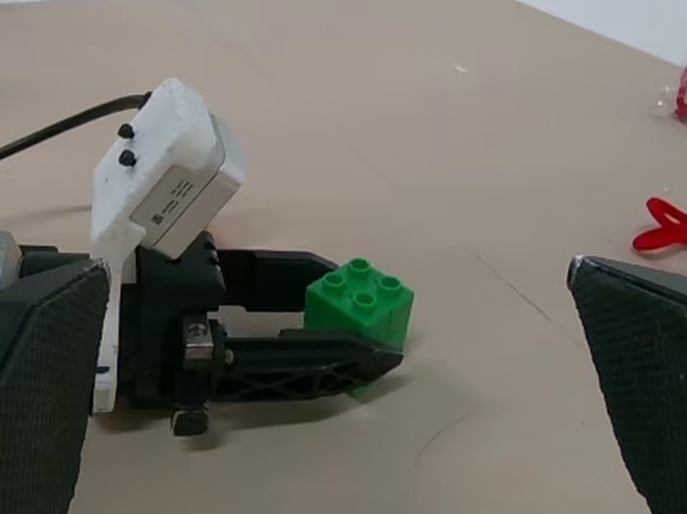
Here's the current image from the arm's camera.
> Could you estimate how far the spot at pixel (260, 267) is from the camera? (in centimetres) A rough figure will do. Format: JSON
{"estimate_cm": 27}
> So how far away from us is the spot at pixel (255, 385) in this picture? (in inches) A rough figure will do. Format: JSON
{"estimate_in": 9}
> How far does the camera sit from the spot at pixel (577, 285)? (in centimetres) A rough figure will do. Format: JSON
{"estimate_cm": 11}
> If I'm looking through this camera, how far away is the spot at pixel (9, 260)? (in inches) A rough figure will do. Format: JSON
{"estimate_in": 8}
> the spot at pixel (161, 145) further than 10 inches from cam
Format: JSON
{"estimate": false}
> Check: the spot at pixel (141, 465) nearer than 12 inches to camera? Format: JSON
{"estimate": true}
